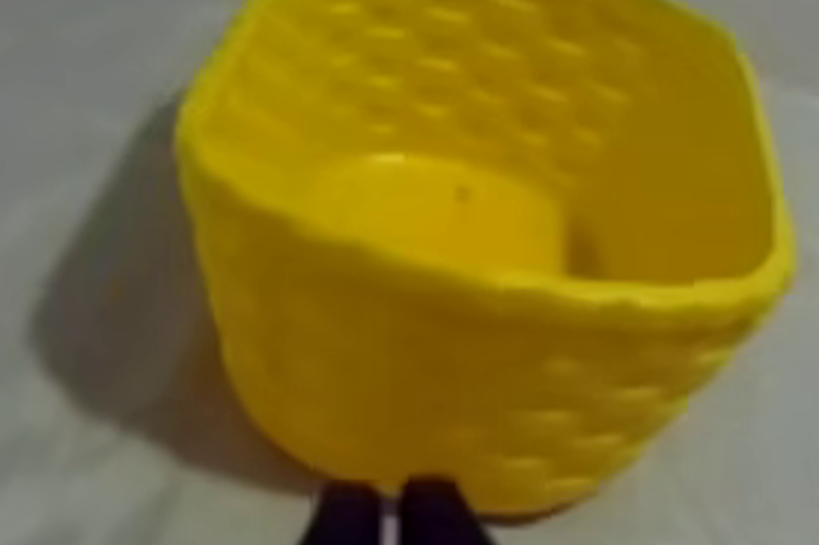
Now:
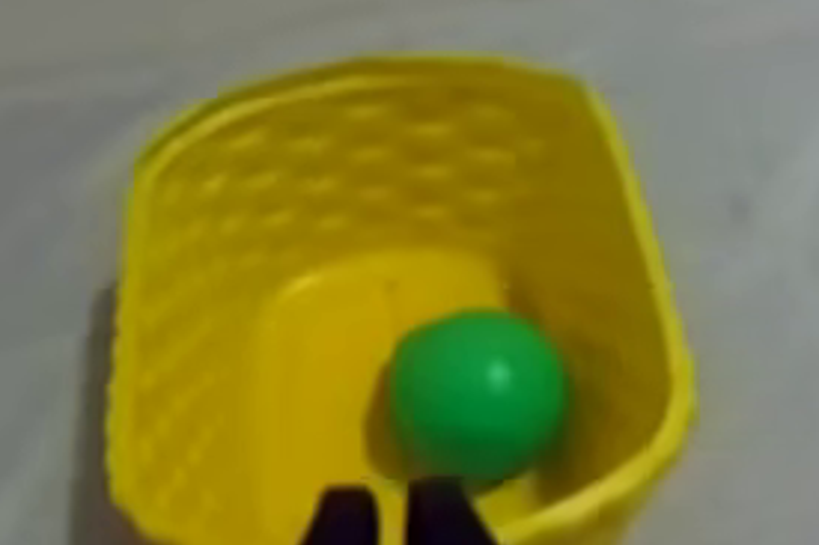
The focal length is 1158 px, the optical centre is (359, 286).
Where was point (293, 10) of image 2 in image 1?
out of view
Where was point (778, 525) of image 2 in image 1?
[795, 523]
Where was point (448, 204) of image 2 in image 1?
[549, 135]
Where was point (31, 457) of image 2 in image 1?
[45, 199]
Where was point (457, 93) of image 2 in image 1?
[606, 18]
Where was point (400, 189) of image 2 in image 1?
[510, 102]
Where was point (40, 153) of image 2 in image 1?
out of view
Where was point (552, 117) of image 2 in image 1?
[688, 69]
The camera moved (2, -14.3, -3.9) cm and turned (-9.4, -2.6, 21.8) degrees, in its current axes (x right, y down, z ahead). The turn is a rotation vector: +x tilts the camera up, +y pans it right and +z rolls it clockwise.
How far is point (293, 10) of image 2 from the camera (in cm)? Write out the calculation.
In image 1: out of view, so can't triangulate
Depth by eye ≈ 68.0 cm
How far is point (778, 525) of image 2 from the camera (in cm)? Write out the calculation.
In image 1: (795, 523)
Lens distortion: too large to triangulate
Depth by eye ≈ 43.6 cm
